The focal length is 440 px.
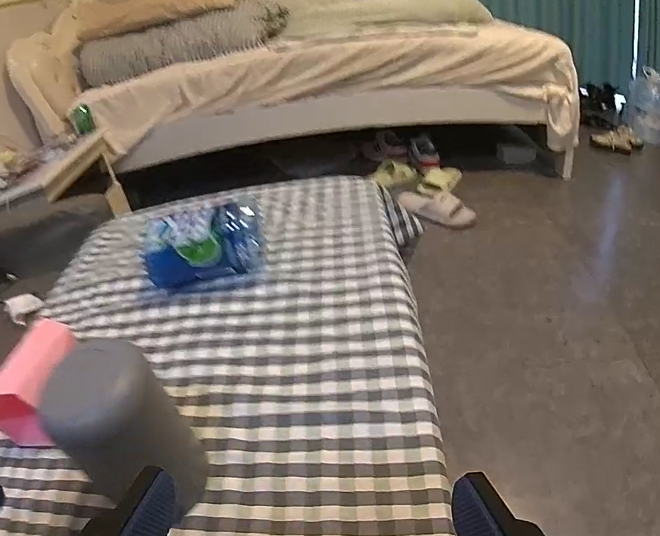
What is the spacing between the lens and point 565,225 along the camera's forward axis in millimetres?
1403

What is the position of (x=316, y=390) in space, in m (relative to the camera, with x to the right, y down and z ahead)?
(-0.009, 0.084, 0.295)

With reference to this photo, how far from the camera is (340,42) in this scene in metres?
1.50

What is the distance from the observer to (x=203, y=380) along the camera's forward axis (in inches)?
12.41

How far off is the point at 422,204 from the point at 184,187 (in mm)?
1091

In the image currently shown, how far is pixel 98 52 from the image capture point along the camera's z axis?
5.122 ft

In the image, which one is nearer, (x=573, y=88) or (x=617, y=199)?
(x=573, y=88)

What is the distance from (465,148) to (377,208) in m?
1.66

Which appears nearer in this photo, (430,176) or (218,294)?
(218,294)

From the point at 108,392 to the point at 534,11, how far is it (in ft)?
11.61

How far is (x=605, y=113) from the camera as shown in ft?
8.67

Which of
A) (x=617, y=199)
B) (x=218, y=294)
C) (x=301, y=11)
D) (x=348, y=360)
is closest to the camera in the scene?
(x=348, y=360)

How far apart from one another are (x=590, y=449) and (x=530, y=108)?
129.3 cm

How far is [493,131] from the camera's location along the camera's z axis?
6.527 feet

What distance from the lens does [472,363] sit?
3.139ft

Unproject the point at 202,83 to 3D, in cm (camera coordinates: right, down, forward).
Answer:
(-46.3, -71.7, 151.2)

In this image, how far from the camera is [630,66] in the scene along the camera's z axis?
2715 mm

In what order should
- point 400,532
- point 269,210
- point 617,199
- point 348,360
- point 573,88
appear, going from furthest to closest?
1. point 617,199
2. point 573,88
3. point 269,210
4. point 348,360
5. point 400,532

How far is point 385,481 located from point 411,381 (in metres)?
0.08

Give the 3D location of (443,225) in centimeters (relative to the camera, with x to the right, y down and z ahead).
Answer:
(37.8, -15.2, 144.6)

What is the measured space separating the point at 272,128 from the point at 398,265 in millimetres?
1329

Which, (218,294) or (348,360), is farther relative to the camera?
(218,294)

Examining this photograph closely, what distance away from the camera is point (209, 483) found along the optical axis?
0.792 ft
